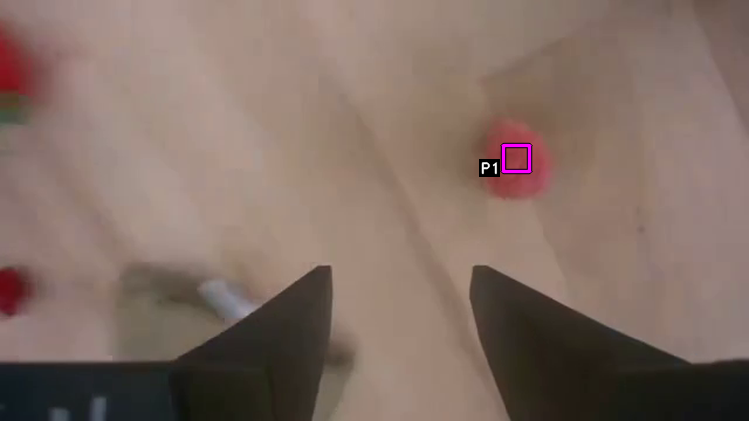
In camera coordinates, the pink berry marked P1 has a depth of 14 centimetres.
